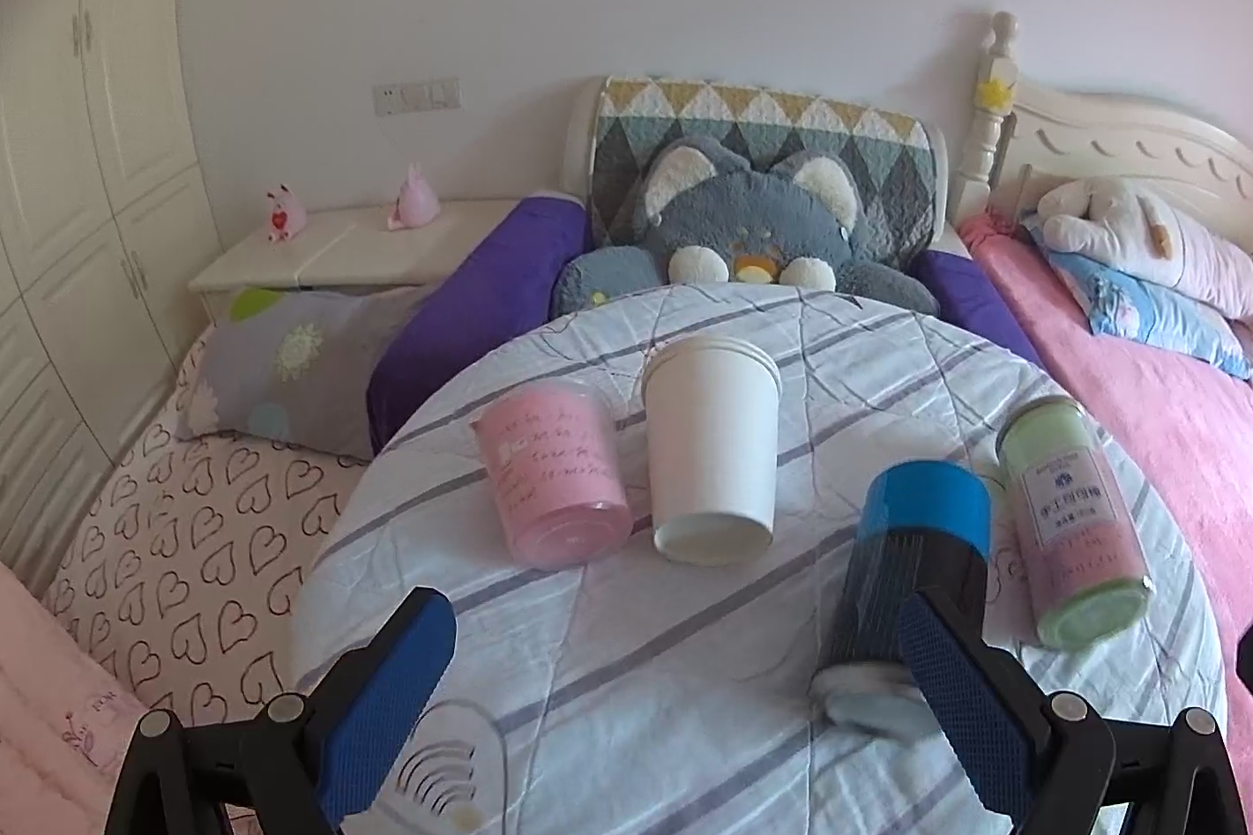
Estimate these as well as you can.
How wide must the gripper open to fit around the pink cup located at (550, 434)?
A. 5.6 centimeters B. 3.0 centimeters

A

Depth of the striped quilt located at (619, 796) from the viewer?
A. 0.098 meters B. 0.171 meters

B

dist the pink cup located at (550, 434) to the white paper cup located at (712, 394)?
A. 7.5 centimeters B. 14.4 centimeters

A

